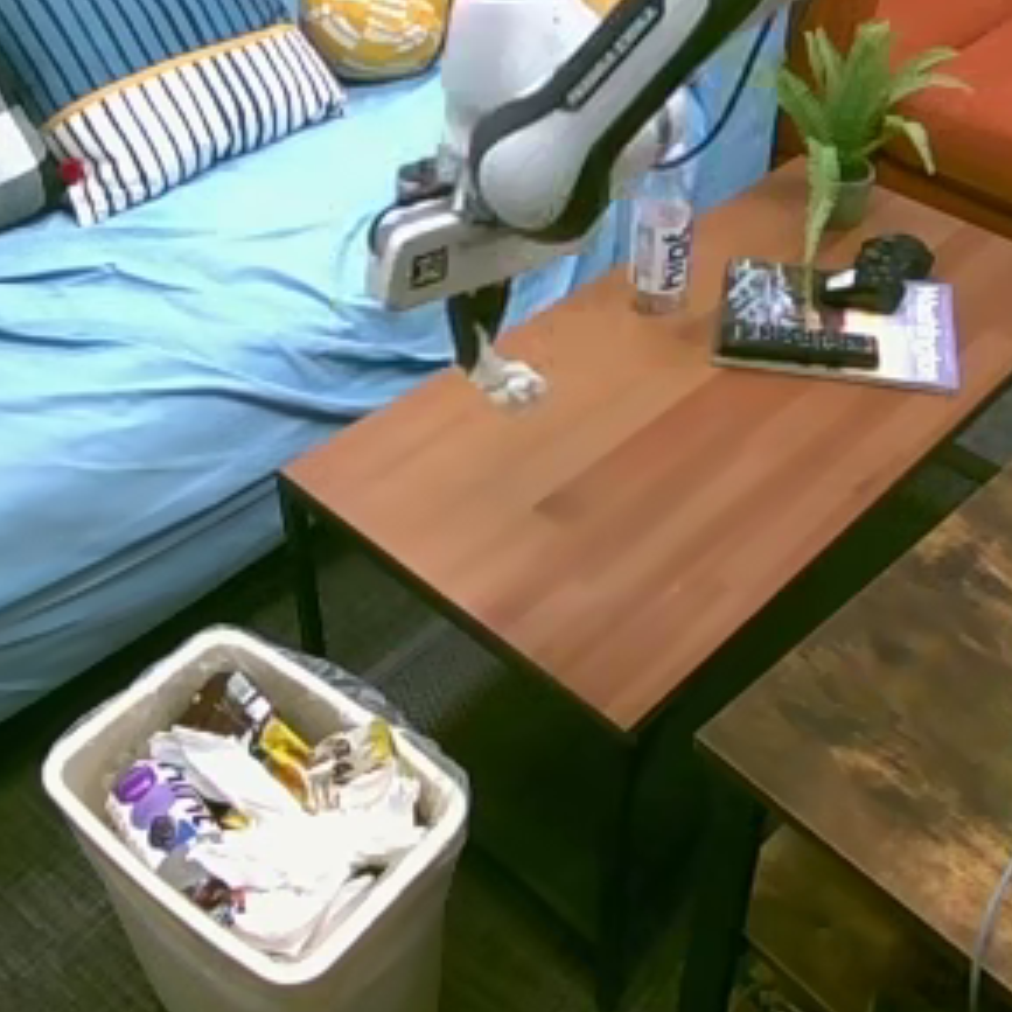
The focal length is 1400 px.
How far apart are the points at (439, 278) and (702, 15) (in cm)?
34.8
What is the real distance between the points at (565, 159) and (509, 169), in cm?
4.0
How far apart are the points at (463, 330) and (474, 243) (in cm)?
10.6
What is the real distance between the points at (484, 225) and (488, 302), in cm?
9.2
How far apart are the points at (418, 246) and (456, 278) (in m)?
0.06
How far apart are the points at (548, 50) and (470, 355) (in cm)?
30.4
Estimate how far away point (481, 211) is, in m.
1.05
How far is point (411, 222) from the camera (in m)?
1.04
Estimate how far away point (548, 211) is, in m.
0.91
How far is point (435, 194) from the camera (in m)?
1.04
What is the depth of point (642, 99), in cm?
85.0
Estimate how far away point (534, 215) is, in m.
0.91
